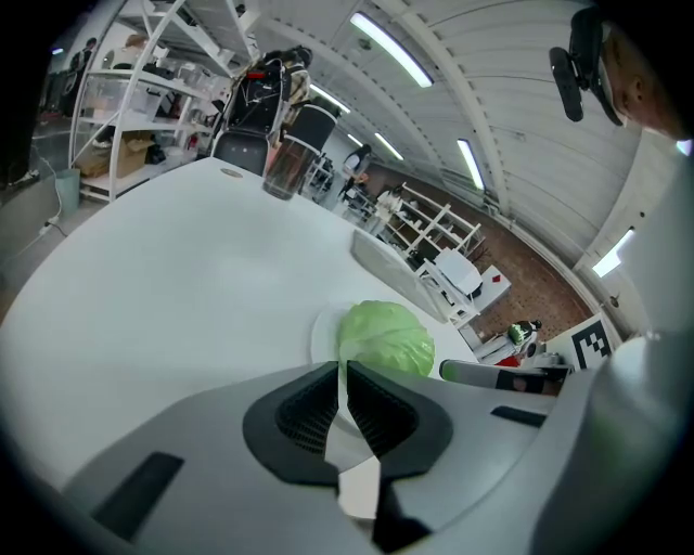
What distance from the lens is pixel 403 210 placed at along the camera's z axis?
183.02 inches

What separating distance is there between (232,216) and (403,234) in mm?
4747

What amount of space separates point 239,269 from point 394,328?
15.8 cm

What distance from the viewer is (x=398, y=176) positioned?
543.5cm

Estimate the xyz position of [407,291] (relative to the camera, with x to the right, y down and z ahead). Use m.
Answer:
(0.160, 0.032, 0.410)

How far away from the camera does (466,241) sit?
3.078m

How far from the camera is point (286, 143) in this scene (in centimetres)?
28.4

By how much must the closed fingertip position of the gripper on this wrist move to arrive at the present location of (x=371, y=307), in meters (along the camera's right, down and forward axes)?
(0.016, -0.027, 0.040)

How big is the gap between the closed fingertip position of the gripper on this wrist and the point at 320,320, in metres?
0.059

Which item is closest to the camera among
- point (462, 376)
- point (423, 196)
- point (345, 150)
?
point (462, 376)

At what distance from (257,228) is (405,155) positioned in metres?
6.320

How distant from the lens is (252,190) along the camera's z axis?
12.05 inches

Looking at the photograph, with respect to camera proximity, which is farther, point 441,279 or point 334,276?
point 441,279

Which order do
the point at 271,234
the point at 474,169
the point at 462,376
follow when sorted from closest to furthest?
the point at 462,376, the point at 271,234, the point at 474,169

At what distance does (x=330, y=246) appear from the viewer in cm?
32.9

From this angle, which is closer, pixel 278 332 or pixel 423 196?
pixel 278 332

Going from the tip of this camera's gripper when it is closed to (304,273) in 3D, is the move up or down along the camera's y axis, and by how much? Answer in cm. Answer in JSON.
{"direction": "up", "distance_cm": 6.0}

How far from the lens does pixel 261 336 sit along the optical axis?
0.119m

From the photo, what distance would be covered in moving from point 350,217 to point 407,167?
3.450 metres

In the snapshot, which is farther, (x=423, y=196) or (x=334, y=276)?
(x=423, y=196)

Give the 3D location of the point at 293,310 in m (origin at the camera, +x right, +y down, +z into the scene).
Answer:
(-0.052, 0.032, 0.158)

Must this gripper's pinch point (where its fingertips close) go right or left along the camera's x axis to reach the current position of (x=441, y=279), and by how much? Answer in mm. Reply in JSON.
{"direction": "right", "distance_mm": 843}

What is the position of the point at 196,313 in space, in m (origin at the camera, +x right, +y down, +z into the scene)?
(-0.110, 0.026, 0.096)

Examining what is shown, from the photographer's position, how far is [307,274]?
215 mm

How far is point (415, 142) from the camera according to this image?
341.1cm

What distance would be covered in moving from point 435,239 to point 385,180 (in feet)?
11.515

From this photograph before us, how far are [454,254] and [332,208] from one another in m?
2.790
